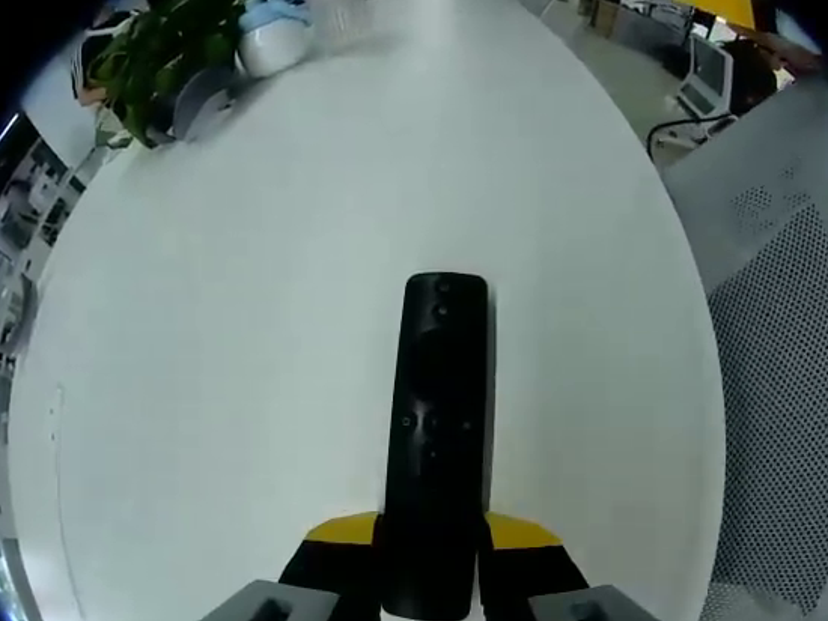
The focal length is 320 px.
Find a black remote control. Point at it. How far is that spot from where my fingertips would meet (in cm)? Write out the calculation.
Where the fingertips would meet: pixel (428, 478), depth ≈ 12.4 cm
Black remote control: pixel (429, 525), depth ≈ 10.5 cm
Ahead = object depth − fingertip depth = 10.5 − 12.4 = -1.9 cm
Right of the fingertips ≈ 0.1 cm
Down from the fingertips ≈ 1.2 cm
Total distance = √(ahead² + right² + down²) = √((-1.9)² + 0.1² + 1.2²) = 2.2 cm
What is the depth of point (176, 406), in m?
0.149
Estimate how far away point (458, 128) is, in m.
0.200
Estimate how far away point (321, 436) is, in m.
0.141
